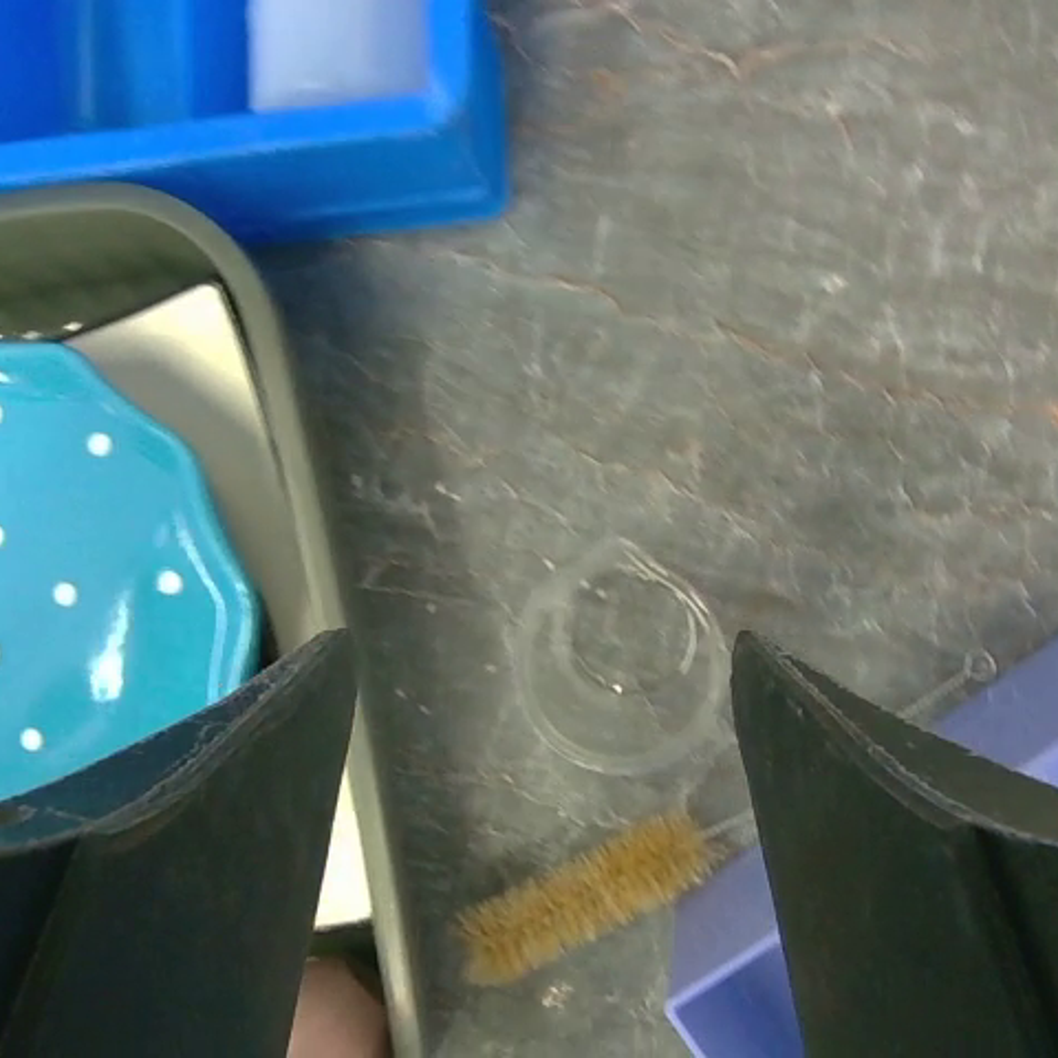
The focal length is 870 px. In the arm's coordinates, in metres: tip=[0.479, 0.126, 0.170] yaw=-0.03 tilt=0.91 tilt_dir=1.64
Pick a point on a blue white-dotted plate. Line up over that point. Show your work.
Blue white-dotted plate: pixel (56, 607)
Spot straight below the gripper: (601, 605)
Offset right in the image ≈ -0.169 m
Offset up in the image ≈ 0.002 m
Image right, in the arm's axes = (cos(yaw), sin(yaw)) = (cos(-0.03), sin(-0.03)) = (1.000, -0.030)
Image up, in the arm's axes = (-sin(yaw), cos(yaw)) = (0.030, 1.000)
Move = offset right · image right + offset up · image up = -0.169 · (1.000, -0.030) + 0.002 · (0.030, 1.000) = (-0.169, 0.007) m
Target = tip + move = (0.479, 0.126) + (-0.169, 0.007) = (0.310, 0.133) m
Length of the move = √((-0.169)² + 0.007²) = 0.169 m
Lined up already (within 0.02 m)? 0.169 ≥ 0.02, so no
